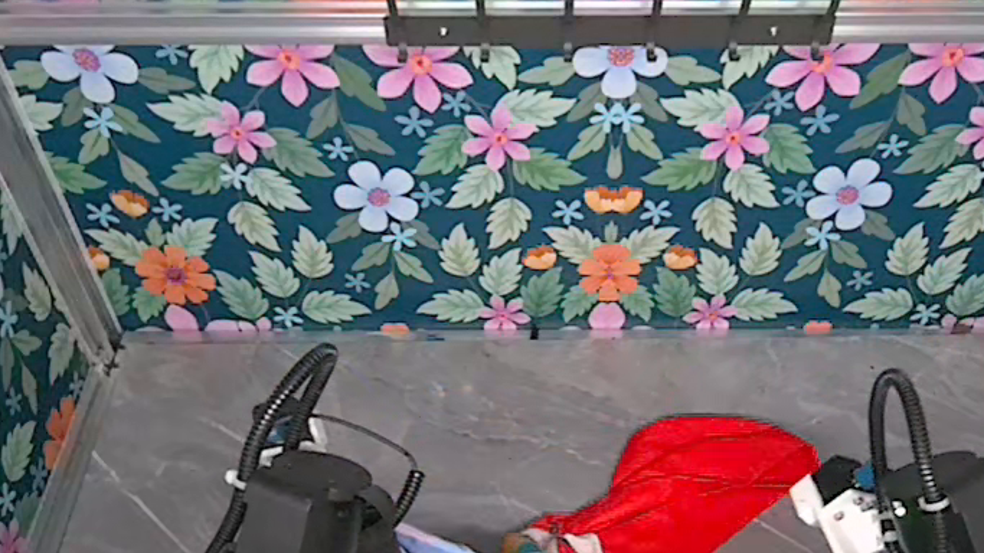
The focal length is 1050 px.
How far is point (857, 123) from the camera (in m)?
1.06
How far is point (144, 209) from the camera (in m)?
1.13
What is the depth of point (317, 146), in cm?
107.5
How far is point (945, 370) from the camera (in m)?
1.20
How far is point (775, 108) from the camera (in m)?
1.04
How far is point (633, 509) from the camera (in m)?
1.04
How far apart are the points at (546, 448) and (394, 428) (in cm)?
16.9
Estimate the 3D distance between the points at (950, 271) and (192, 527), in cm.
87.4
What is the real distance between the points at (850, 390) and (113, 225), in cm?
83.2
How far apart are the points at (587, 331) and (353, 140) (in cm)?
35.8
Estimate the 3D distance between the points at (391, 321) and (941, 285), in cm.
64.5
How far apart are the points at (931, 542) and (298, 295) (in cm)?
83.6
